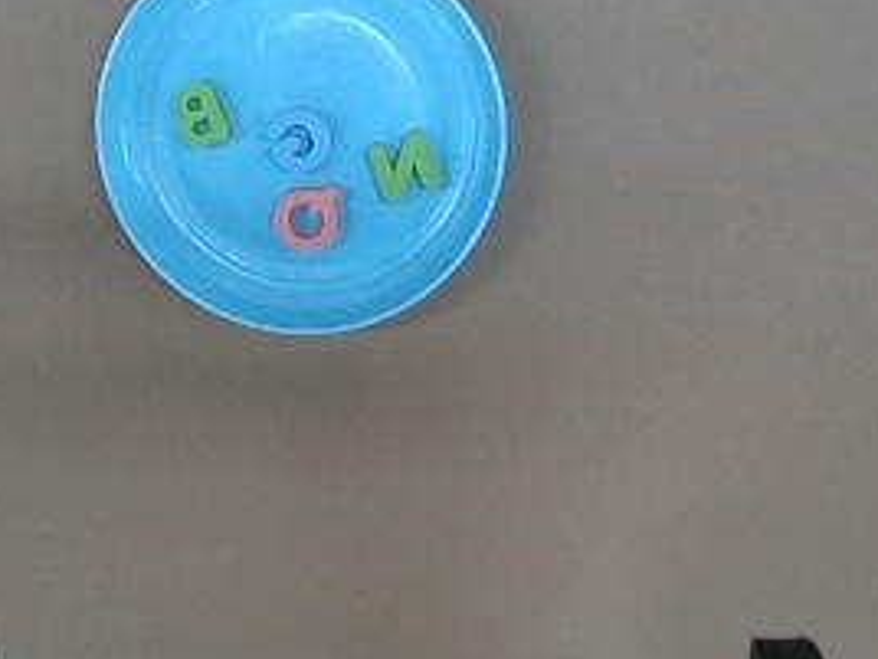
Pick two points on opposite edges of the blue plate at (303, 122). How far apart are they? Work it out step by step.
Actual size ≈ 19.7 cm
Edges: (96, 129), (506, 129)
Size in pixels = 506 - 96 = 410 px
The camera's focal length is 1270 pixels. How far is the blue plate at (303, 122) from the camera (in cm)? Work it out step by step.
Distance = focal length * actual size / size in pixels = 1270 * 19.7 / 410 = 61.0 cm
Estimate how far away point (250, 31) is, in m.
0.620
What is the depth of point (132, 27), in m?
0.603
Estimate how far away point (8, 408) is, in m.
0.669
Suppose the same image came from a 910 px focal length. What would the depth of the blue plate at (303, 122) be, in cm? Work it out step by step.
Distance = focal length * actual size / size in pixels = 910 * 19.7 / 410 = 43.7 cm
